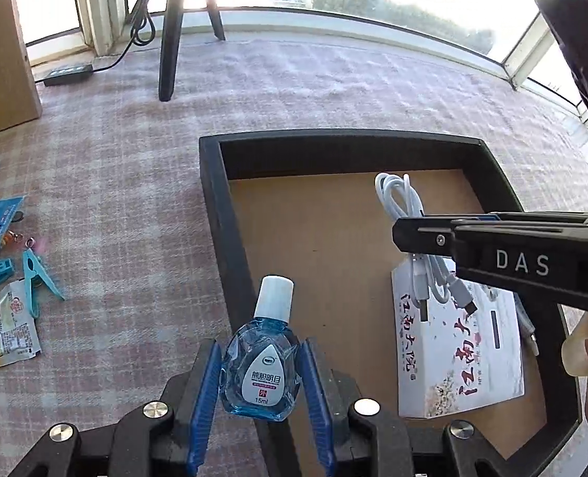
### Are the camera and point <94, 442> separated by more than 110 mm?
no

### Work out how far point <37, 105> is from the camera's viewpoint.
approximately 240 mm

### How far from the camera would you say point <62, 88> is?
approximately 274 mm

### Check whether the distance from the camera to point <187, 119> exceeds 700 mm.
no

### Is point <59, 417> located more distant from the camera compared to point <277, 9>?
no

